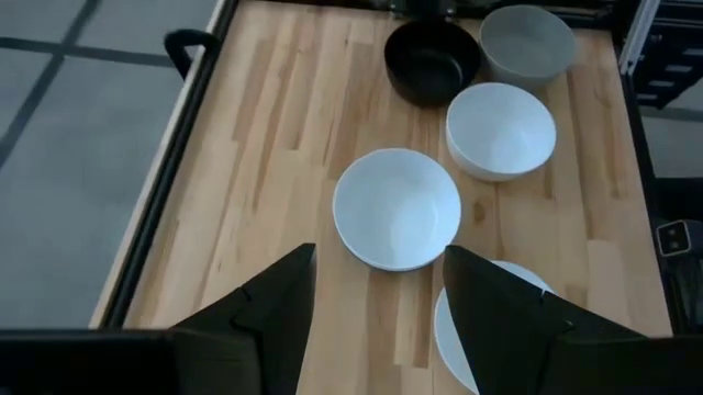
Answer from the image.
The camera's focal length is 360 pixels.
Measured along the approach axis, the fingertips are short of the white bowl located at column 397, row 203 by 0.381 m.
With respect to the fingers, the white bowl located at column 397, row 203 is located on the right.
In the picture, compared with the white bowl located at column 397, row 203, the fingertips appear lower.
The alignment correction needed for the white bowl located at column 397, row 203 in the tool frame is 0.050 m right and 0.123 m down.
